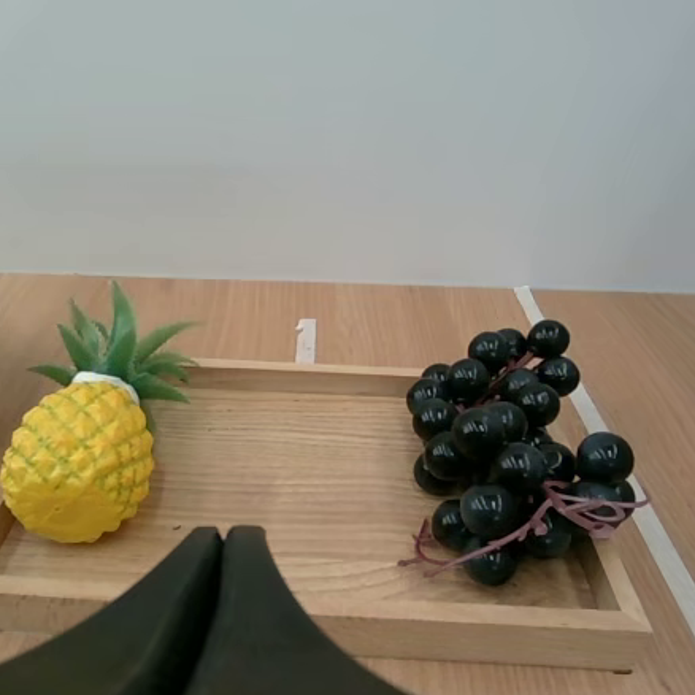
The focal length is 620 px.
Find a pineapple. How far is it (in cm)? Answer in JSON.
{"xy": [78, 464], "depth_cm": 22.9}
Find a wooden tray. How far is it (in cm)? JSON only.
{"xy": [300, 451], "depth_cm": 31.2}
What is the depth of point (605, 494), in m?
0.223
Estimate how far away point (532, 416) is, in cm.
27.6
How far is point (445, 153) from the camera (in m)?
0.423
